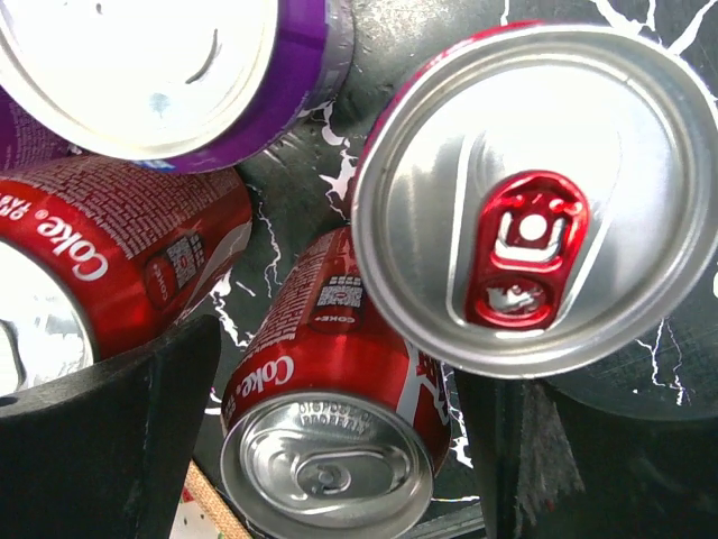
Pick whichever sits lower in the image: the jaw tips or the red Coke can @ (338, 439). The red Coke can @ (338, 439).
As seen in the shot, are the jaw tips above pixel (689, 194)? No.
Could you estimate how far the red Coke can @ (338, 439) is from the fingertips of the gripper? Approx. 5 cm.
